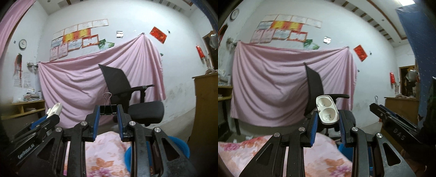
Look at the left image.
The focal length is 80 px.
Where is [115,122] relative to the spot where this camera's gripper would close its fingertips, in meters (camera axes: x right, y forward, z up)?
(0.064, 0.526, -0.261)

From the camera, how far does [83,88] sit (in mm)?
1065

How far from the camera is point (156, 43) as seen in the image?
1.127m

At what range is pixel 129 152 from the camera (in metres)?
0.254

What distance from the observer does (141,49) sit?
1097mm

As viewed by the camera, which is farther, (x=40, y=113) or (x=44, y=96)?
(x=40, y=113)

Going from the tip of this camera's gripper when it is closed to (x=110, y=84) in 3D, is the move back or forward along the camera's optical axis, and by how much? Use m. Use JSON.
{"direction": "forward", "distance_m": 0.565}

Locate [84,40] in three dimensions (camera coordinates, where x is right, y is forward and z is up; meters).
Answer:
(-0.379, 1.173, 0.753)

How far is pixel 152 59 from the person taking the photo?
3.390 feet

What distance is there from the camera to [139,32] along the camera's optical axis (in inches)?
45.14

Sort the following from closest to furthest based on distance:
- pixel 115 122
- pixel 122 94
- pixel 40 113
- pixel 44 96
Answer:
pixel 122 94
pixel 115 122
pixel 44 96
pixel 40 113

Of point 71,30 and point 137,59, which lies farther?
point 71,30

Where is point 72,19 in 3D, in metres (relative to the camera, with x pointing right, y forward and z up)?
(-0.728, 1.222, 1.417)

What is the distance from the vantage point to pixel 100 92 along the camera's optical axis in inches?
41.75

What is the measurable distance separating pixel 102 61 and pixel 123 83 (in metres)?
0.449

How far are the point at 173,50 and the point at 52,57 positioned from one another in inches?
88.89

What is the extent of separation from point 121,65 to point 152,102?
0.624 meters

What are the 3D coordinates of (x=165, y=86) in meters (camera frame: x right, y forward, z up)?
(0.923, 1.093, 0.010)

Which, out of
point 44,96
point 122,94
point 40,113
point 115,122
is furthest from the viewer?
point 40,113

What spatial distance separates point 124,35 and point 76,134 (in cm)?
142.5

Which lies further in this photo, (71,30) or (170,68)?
(71,30)

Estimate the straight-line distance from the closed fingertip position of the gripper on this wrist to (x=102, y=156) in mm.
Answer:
197

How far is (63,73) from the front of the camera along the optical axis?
1.081 meters

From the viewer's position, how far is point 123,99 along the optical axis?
535 millimetres

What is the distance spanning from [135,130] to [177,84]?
1.569 m

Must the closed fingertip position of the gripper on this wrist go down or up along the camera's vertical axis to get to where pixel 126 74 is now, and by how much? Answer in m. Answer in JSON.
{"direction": "up", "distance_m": 0.204}

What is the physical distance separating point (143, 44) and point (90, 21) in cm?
105.9
